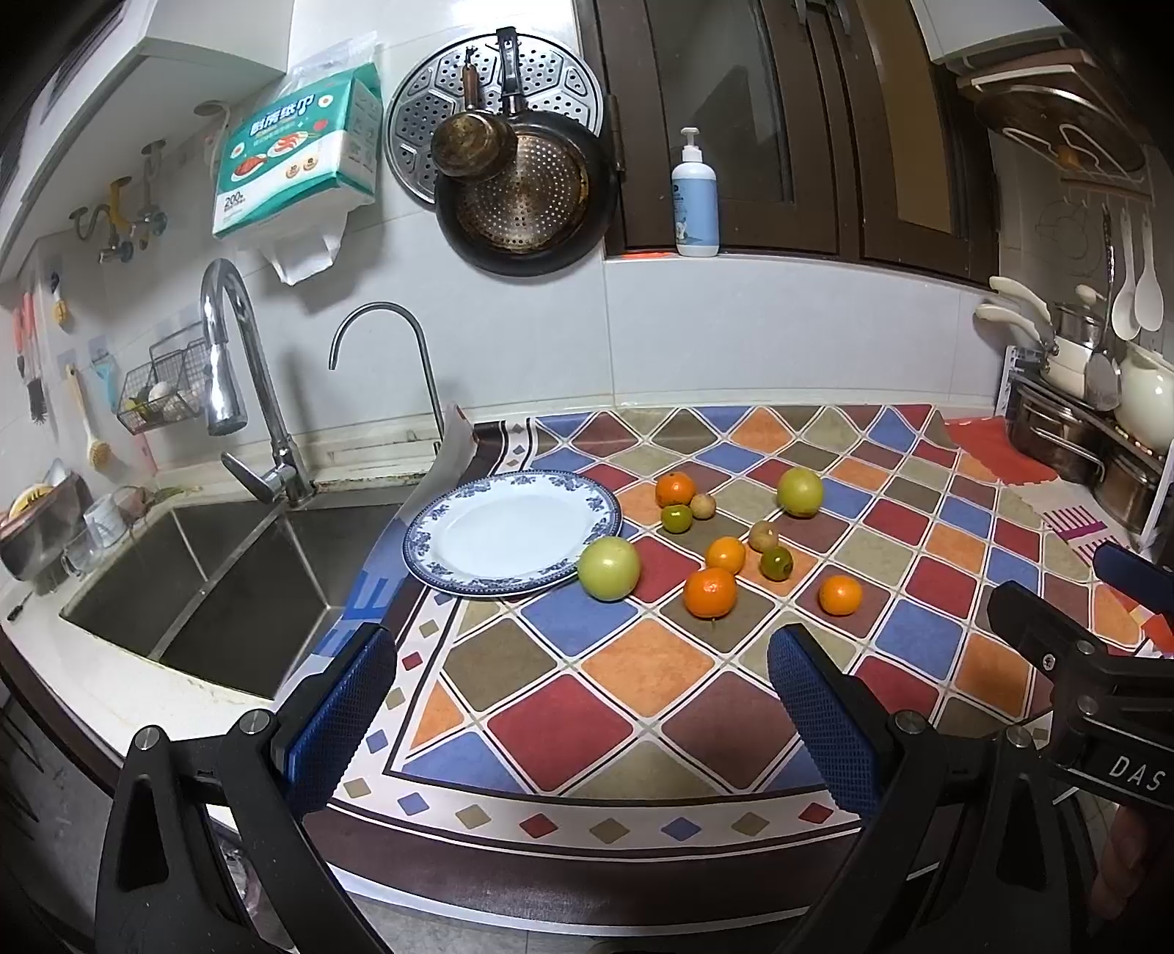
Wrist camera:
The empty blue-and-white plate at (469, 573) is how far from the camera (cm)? 39.7
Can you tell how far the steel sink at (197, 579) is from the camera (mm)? 454
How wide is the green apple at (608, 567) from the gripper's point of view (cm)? 5.0
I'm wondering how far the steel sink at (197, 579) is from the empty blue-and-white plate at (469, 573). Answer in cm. 44.3
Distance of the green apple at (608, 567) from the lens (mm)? 338
